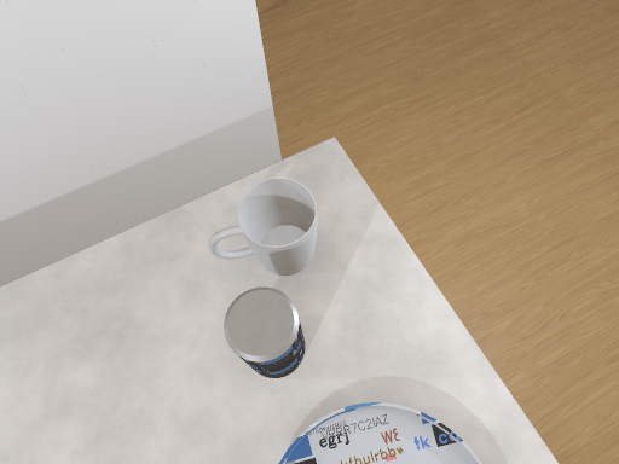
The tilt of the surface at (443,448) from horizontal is 20 degrees.
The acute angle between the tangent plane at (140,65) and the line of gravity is 0 degrees.
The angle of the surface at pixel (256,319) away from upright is 90 degrees.
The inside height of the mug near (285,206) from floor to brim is 99 mm.
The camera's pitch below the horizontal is 65 degrees.
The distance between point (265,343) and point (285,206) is 192 mm.
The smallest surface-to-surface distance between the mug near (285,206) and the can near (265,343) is 46 mm.
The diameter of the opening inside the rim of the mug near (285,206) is 79 mm.
